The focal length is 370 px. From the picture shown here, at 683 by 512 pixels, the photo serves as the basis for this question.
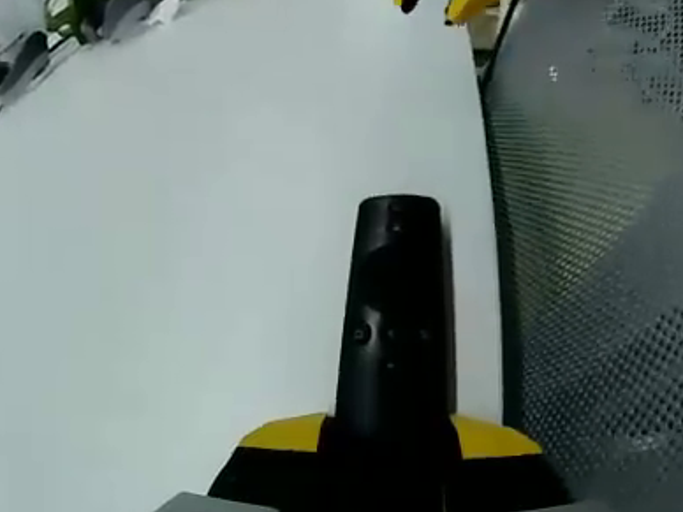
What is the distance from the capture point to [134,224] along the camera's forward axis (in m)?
0.197

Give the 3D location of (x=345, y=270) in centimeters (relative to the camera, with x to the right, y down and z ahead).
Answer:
(0.2, 0.6, 16.3)

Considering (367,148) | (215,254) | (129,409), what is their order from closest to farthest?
(129,409) → (215,254) → (367,148)

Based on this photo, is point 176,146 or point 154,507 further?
point 176,146

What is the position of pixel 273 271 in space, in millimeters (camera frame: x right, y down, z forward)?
(-31, 7, 167)

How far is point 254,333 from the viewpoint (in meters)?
0.152

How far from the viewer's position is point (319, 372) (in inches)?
5.49

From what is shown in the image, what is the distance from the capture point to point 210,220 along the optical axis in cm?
19.0

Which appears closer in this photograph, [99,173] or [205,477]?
[205,477]

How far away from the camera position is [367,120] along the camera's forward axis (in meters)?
0.220

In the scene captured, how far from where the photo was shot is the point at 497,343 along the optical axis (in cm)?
13.5

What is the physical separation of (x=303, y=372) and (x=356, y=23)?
32.2 cm

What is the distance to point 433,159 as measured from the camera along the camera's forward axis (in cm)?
19.5

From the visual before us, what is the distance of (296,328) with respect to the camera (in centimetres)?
15.1

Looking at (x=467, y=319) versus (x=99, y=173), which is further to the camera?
(x=99, y=173)

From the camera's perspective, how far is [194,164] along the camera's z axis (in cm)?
21.8

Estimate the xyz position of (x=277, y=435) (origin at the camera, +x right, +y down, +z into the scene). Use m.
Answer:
(-0.019, 0.049, 0.093)

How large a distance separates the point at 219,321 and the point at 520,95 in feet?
0.675

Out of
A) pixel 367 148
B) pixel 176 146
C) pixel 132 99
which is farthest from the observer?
pixel 132 99

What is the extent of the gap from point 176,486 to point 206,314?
7.8cm

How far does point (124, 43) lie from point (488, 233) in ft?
1.823

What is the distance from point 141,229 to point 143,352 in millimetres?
76

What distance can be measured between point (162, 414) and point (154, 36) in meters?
0.480
